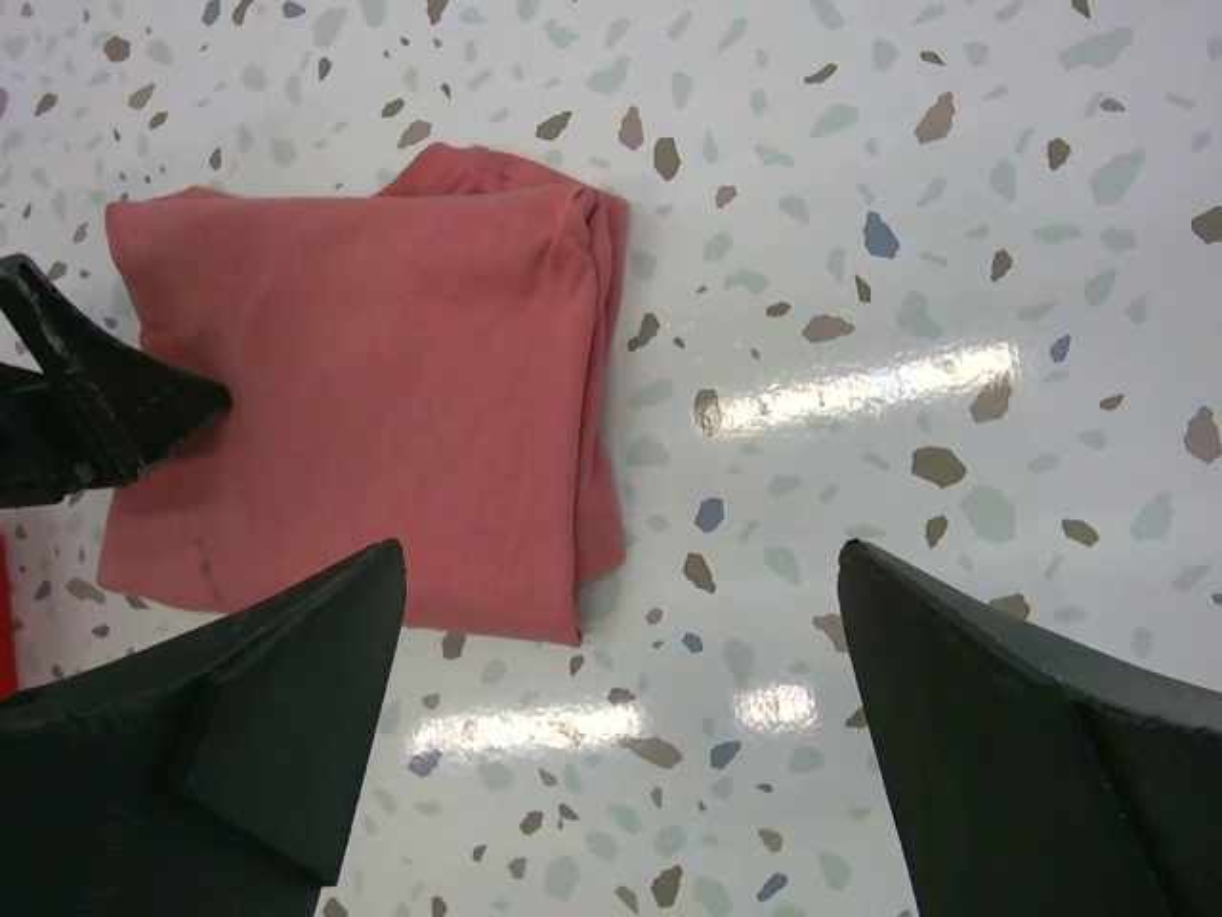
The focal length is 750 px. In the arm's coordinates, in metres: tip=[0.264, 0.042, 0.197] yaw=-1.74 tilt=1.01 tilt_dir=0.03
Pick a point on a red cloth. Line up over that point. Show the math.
Red cloth: at (405, 339)
Spot straight below the gripper: (751, 552)
Error right in the image ≈ -0.166 m
Error up in the image ≈ 0.104 m
Image right, in the arm's axes = (cos(yaw), sin(yaw)) = (cos(-1.74), sin(-1.74)) = (-0.168, -0.986)
Image up, in the arm's axes = (-sin(yaw), cos(yaw)) = (0.986, -0.168)
Move = error right · image right + error up · image up = -0.166 · (-0.168, -0.986) + 0.104 · (0.986, -0.168) = (0.130, 0.146) m
New position = tip + move = (0.264, 0.042) + (0.130, 0.146) = (0.394, 0.188) m
Distance to move = √(0.130² + 0.146²) = 0.195 m
Lined up already (within 0.02 m)? 0.195 ≥ 0.02, so no
